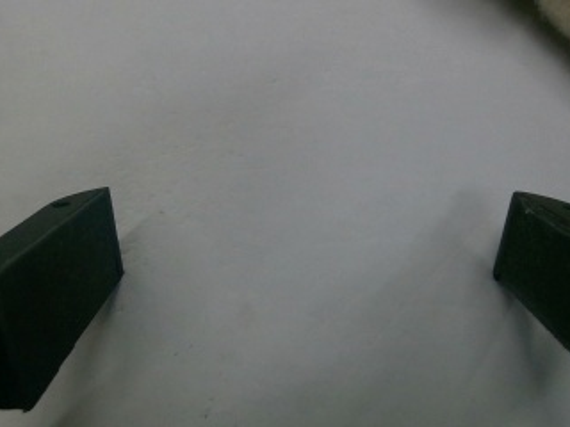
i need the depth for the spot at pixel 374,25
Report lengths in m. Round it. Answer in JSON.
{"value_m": 0.14}

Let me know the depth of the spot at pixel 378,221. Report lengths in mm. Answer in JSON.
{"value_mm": 104}

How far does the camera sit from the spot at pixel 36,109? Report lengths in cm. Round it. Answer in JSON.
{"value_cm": 11}

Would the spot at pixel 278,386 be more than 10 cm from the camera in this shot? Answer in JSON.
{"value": false}

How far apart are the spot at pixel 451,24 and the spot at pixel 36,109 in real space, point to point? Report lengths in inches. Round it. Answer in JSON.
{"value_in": 6}

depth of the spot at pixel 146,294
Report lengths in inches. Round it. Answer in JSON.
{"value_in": 4}

